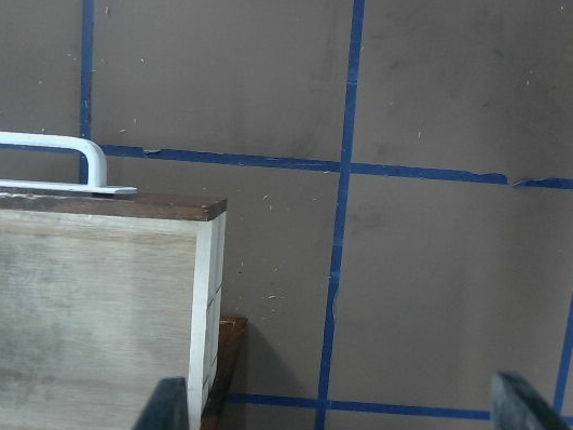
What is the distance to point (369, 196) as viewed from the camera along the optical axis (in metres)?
0.473

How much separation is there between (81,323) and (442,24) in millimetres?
389

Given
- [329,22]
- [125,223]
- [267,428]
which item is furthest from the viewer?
[267,428]

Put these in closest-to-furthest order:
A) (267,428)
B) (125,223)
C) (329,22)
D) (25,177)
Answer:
(125,223)
(329,22)
(25,177)
(267,428)

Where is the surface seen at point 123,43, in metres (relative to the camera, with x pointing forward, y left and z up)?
(0.455, 0.148, 0.155)

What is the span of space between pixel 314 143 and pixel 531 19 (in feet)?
0.735

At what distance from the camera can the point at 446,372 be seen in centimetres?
50.0

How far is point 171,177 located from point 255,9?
0.172 m

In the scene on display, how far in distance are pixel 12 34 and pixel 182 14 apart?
0.513ft

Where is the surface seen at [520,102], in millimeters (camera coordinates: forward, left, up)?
(455, -216, 104)

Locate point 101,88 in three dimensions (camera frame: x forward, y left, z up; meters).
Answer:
(0.462, 0.169, 0.117)

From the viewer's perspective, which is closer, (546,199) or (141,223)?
(141,223)

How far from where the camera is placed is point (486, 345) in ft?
1.623

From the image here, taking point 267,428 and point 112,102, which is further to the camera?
point 267,428

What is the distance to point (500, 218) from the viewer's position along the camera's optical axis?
1.553ft

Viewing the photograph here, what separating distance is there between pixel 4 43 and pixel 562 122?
517 mm

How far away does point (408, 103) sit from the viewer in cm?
45.7

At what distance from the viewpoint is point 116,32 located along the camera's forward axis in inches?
17.84

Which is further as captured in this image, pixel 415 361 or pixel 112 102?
pixel 415 361

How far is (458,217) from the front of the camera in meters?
0.474

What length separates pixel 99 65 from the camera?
1.503ft

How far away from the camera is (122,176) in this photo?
47.6 cm

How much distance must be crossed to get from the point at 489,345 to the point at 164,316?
1.058ft
